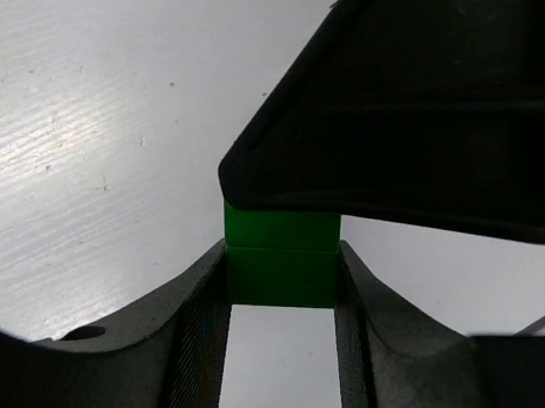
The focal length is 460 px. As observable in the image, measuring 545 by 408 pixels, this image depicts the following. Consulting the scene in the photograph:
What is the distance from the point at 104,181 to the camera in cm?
28.3

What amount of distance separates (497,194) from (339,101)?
0.124 feet

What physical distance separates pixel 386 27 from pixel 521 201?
0.044 metres

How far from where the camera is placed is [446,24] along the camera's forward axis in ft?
0.275

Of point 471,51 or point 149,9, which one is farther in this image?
point 149,9

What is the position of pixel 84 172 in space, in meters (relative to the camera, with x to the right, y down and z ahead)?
(-0.113, -0.019, 0.280)

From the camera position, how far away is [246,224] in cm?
12.7

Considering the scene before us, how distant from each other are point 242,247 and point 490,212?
0.067 meters

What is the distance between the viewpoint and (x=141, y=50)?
0.917 feet

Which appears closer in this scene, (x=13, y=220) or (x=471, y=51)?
(x=471, y=51)

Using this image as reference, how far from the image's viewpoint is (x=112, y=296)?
0.291 metres

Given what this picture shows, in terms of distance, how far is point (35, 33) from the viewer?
26.7cm

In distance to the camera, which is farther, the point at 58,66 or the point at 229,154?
the point at 58,66

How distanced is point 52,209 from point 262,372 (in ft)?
0.564

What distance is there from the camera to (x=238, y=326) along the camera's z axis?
0.310 meters

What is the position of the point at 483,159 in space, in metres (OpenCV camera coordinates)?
(0.042, -0.009, 0.088)

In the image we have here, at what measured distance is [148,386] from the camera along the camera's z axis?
0.065m
